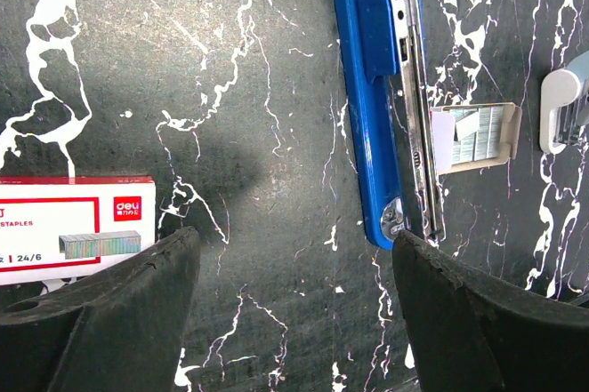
1. Check whether the stapler near (377,2) sits less than 200mm away from the jaw tips. True or false?
true
2. how much left or right till im lined up with the box near (23,228)
Roughly 95mm to the left for the box near (23,228).
